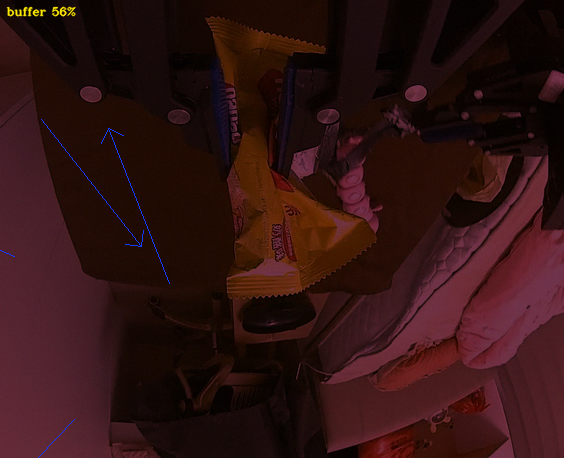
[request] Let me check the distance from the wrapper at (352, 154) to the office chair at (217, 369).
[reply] 996 millimetres
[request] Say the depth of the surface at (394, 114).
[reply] 224 millimetres
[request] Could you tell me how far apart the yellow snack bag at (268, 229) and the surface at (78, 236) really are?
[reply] 360 millimetres
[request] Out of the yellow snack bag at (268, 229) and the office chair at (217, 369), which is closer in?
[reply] the yellow snack bag
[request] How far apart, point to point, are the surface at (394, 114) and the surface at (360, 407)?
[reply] 1364 millimetres
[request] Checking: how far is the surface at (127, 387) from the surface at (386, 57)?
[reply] 1681 millimetres
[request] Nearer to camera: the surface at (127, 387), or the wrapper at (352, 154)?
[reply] the wrapper at (352, 154)
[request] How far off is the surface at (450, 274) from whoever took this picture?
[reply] 610 millimetres
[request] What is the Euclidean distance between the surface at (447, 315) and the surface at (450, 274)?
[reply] 346 millimetres
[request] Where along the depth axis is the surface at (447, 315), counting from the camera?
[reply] 850 millimetres
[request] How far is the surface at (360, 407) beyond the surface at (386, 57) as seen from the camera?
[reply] 1099 millimetres
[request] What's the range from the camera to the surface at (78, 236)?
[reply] 334 millimetres
